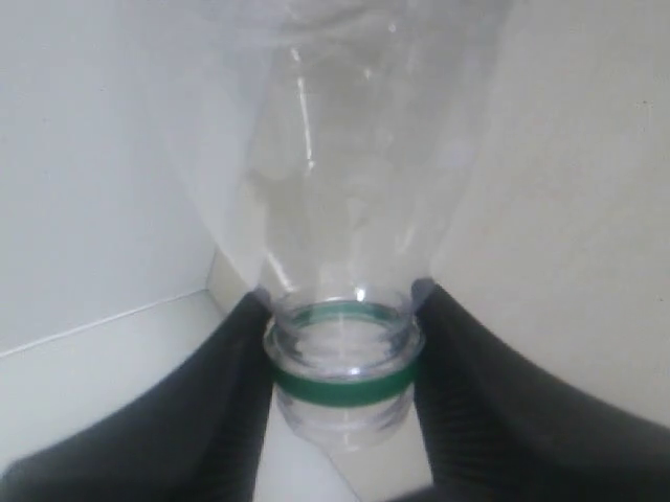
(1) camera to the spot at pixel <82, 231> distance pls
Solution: 56.6 cm
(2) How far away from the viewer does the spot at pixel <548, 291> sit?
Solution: 40.9 cm
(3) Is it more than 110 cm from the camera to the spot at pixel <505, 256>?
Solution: no
